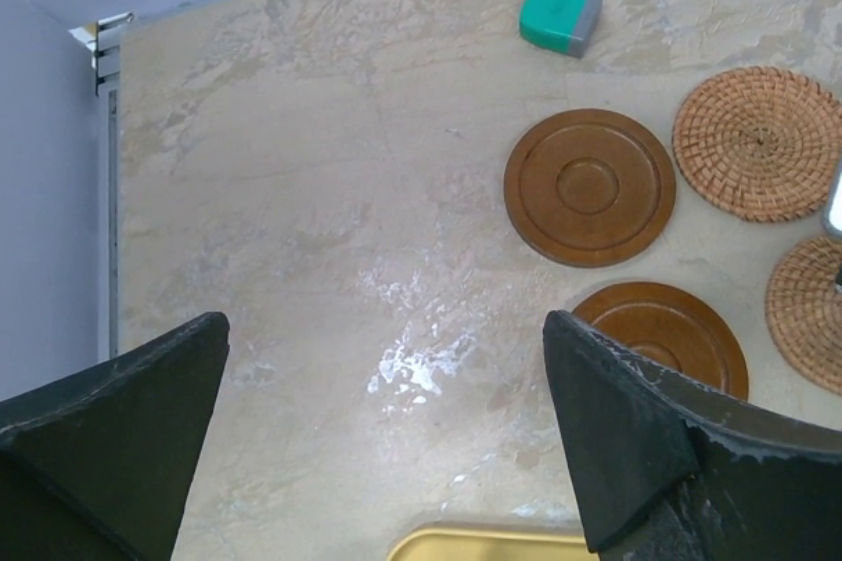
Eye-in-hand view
- Right or left: which way to slide the gripper toward the dark brown coaster at (590,176)?
Options: right | left
- right
- How far off are the gripper fingertips from the woven coaster at (759,132)?
Options: 21.7 centimeters | 31.9 centimeters
- 31.9 centimeters
- How far is the dark brown coaster at (590,176) in front of your fingers, counting only the gripper's forward direction?
Options: 40.9 centimeters | 88.6 centimeters | 192.1 centimeters | 18.8 centimeters
- 18.8 centimeters
